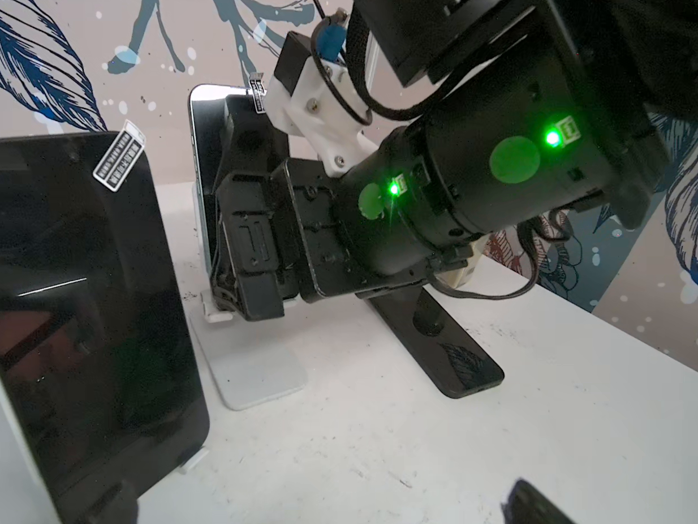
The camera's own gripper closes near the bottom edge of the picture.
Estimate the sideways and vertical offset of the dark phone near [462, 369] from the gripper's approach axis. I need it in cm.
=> The sideways and vertical offset from the gripper's axis to the dark phone near [462, 369] is 13.2 centimeters to the right and 13.1 centimeters down.
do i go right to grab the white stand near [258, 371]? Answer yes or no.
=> No.
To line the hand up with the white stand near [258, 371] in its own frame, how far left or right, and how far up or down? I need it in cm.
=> Move the gripper 4.4 centimeters to the left and 10.6 centimeters down.
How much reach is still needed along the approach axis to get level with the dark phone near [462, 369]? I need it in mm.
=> Close to 208 millimeters.
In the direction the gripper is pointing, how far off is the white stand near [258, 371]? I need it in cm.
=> Estimated 17.6 centimeters.
